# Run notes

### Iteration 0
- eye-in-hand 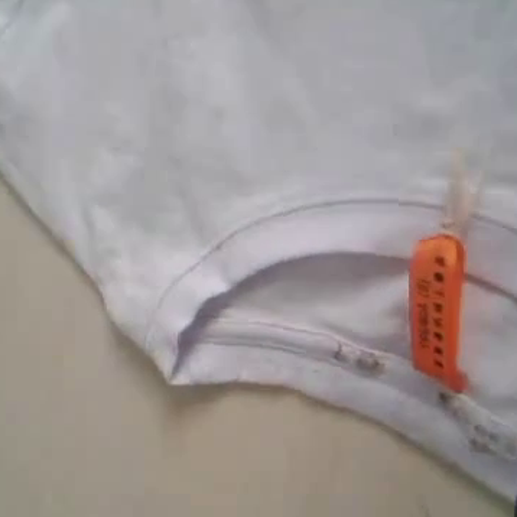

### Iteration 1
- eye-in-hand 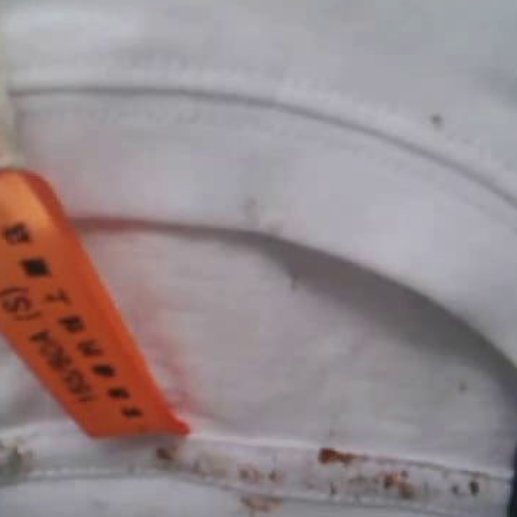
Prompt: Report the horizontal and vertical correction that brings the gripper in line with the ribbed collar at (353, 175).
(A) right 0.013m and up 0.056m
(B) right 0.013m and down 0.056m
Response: A

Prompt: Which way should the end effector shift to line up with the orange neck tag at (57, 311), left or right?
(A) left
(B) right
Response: A

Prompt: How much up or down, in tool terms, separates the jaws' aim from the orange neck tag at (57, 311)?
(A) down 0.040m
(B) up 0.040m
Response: B

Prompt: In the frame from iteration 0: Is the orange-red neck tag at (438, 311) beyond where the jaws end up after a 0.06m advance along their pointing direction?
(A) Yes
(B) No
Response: A

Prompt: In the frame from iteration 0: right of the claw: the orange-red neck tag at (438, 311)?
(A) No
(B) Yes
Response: B

